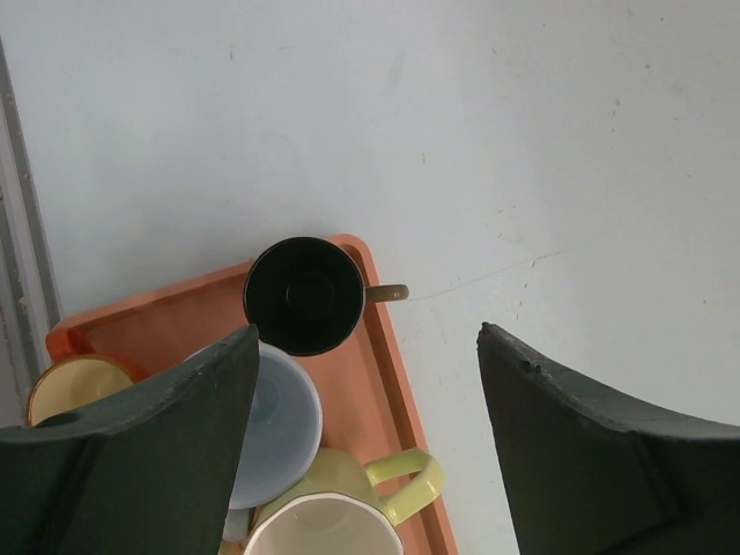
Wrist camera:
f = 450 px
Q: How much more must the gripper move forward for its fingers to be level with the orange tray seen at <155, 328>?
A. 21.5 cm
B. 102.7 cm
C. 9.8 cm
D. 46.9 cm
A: C
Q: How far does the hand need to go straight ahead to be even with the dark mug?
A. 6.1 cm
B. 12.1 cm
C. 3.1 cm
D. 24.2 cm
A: B
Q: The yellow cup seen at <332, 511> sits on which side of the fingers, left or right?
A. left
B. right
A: A
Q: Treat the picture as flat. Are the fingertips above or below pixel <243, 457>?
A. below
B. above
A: B
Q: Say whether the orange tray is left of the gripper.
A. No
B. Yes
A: B
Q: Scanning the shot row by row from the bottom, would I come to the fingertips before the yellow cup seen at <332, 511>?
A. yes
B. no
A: B
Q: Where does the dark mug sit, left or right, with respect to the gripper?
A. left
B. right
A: A
